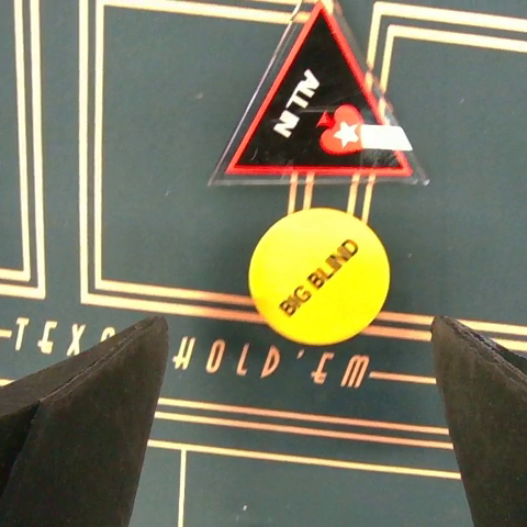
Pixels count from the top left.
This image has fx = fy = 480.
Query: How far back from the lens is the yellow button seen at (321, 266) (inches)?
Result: approx. 6.4 in
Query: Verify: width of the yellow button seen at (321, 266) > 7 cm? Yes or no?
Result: no
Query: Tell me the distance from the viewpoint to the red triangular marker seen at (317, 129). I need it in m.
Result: approx. 0.148 m
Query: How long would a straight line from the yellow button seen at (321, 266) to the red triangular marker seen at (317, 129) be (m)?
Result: approx. 0.045 m
